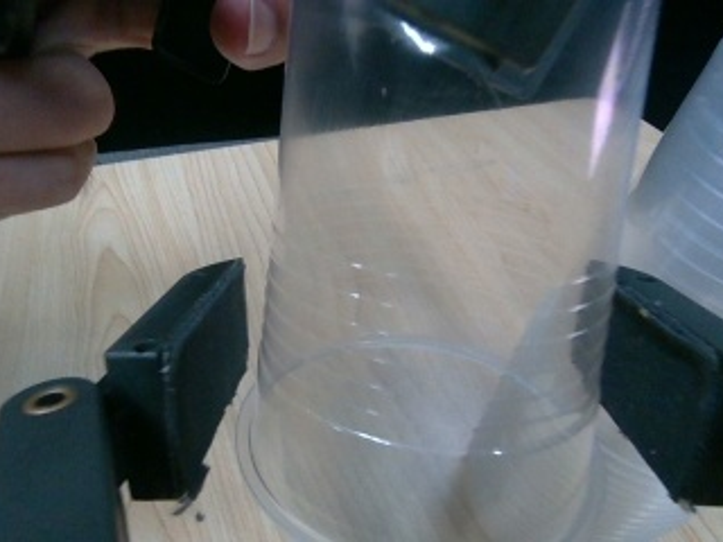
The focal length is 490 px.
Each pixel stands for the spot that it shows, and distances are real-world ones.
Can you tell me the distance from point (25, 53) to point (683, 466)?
150mm

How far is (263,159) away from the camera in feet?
1.220

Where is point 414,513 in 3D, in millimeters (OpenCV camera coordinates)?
(9, 41, 83)

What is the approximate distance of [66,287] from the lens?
0.878 ft

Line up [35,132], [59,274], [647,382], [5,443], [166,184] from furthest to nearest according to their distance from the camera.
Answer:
[166,184]
[59,274]
[35,132]
[647,382]
[5,443]

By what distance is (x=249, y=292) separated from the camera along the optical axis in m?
0.277

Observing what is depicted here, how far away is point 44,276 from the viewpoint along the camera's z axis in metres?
0.273

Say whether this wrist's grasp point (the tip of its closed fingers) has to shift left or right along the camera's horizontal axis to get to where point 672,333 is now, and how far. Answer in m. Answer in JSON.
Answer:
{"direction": "right", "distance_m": 0.037}

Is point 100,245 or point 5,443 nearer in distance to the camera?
point 5,443

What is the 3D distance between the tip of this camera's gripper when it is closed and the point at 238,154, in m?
0.298

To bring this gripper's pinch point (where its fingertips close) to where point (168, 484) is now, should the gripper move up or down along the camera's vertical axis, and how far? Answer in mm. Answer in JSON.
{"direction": "down", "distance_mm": 22}

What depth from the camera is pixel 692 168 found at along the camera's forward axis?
3.82 inches

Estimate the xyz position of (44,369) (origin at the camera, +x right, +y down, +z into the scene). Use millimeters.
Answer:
(-151, 47, 231)

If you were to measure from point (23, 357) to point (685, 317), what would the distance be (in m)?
0.268

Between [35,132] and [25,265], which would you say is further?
[25,265]

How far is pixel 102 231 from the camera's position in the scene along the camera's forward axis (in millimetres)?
302

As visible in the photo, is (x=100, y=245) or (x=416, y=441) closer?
(x=416, y=441)

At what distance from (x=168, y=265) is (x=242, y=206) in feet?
0.223

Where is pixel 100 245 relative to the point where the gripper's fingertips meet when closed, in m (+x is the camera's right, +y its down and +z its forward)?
(-0.166, -0.024, 0.181)

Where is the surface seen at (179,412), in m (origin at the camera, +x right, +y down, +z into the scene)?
(-0.026, 0.020, 0.070)

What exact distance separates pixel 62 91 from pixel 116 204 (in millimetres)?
233

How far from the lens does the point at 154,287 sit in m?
0.272

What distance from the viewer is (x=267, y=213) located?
327 millimetres

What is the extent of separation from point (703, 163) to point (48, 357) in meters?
0.267

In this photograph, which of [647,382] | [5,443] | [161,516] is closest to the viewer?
[5,443]

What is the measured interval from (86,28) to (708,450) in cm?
15.4

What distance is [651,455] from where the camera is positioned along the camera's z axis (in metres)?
0.077
